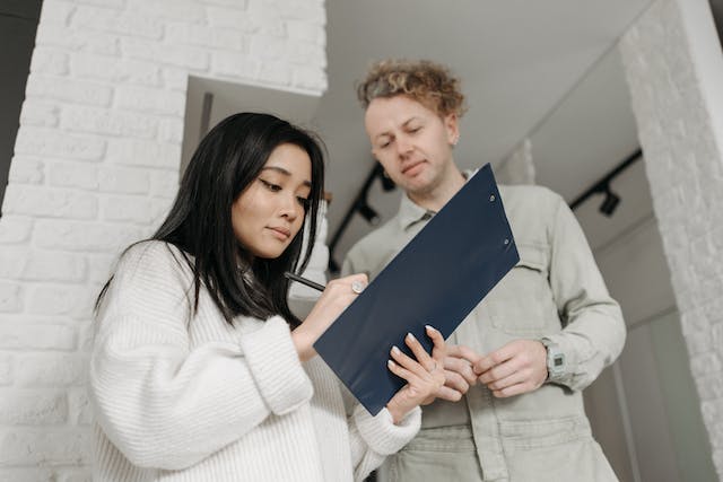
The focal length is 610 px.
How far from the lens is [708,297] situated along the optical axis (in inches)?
84.6

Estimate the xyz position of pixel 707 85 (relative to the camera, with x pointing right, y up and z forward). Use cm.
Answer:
(128, 58, 226)

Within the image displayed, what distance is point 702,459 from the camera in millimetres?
3500

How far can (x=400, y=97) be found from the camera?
1.63 meters

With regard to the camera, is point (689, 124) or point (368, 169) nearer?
point (689, 124)

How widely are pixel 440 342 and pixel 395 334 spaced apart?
94mm

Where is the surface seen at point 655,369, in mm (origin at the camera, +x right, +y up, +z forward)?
(1900, -831, 3943)

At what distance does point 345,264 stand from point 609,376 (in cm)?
348

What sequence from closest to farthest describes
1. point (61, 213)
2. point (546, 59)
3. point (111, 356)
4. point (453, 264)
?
point (111, 356)
point (453, 264)
point (61, 213)
point (546, 59)

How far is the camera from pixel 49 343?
1396 millimetres

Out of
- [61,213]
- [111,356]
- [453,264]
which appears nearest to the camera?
[111,356]

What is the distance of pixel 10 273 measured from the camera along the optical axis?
141 centimetres

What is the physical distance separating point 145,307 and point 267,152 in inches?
14.3

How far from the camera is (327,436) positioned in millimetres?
954

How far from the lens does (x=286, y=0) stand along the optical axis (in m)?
1.96

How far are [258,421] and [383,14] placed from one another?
224 centimetres

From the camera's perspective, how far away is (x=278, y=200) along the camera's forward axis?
1.05 metres

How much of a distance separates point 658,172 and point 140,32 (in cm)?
199

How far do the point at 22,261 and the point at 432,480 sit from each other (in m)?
1.06

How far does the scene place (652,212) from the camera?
3.97 metres

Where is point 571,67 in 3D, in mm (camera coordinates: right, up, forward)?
(1041, 864, 3035)

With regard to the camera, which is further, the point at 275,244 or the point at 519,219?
the point at 519,219

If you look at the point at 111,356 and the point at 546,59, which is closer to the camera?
the point at 111,356
